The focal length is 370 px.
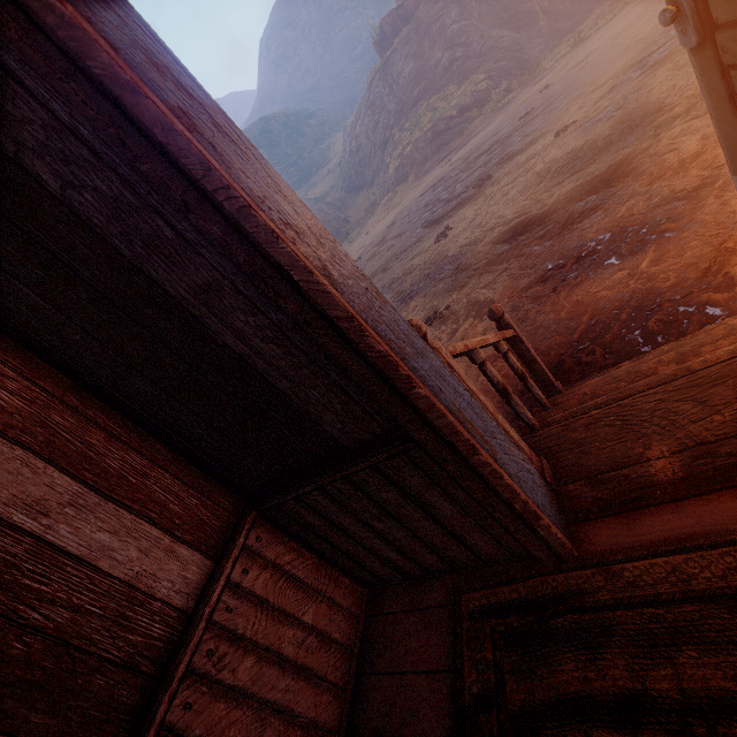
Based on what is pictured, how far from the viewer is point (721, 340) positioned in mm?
1973

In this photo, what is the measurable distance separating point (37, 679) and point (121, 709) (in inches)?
10.5

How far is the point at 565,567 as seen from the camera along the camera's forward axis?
1.43 m

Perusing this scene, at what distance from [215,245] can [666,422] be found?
1795 millimetres

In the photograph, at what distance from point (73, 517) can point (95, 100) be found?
127 centimetres

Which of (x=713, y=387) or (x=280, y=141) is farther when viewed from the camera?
(x=280, y=141)

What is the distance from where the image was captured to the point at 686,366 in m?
1.81

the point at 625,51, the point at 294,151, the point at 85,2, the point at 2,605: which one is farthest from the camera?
the point at 294,151

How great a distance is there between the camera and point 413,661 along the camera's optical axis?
5.24ft

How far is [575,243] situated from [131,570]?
224 inches

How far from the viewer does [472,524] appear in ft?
4.86

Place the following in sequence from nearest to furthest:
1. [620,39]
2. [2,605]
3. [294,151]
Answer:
1. [2,605]
2. [620,39]
3. [294,151]

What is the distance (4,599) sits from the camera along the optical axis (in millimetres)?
1072

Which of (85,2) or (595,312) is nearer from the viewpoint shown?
(85,2)

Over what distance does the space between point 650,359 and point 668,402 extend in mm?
1245

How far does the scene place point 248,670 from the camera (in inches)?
55.9

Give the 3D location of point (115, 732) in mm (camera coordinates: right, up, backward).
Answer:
(-766, -1105, -1117)

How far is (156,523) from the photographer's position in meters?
1.45

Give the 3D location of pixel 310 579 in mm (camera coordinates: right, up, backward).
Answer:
(-283, -1030, -1796)

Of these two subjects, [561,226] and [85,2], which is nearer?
[85,2]

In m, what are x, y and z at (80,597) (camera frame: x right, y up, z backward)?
(-0.93, -0.74, -1.19)

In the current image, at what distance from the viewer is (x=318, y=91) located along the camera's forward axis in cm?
6844

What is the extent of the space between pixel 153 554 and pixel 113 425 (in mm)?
532
